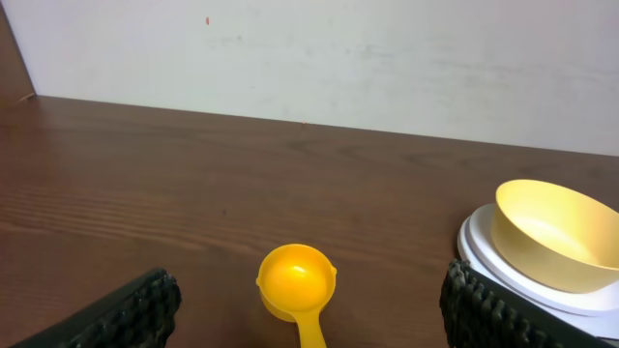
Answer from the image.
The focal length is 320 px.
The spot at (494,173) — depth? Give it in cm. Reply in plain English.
The spot at (494,173) lies at roughly 51.0 centimeters from the camera.
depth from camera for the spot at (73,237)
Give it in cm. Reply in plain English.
Along the camera's viewing axis, the spot at (73,237) is 31.8 centimeters out.
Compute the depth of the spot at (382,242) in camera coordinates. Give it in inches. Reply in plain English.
The estimated depth of the spot at (382,242) from the camera is 13.9 inches.
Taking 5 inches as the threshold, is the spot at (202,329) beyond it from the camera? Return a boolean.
true
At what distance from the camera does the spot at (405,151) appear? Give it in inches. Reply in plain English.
Along the camera's viewing axis, the spot at (405,151) is 21.7 inches out.
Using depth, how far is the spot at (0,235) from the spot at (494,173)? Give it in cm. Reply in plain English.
Straight-line distance, the spot at (0,235) to the spot at (494,173): 64.5 centimeters.
